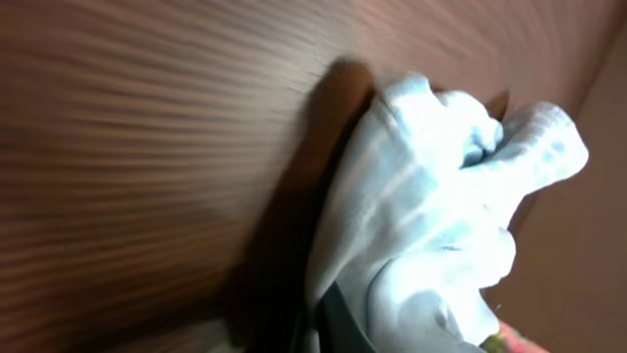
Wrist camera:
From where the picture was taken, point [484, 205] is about 0.126 m away.
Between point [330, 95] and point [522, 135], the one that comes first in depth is point [330, 95].
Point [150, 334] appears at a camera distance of 0.064 m.
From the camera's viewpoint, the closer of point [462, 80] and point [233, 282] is point [233, 282].
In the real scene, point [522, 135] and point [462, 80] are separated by 0.045 m, point to point.
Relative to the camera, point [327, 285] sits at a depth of 0.083 m.
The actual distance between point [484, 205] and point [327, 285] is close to 0.079 m.
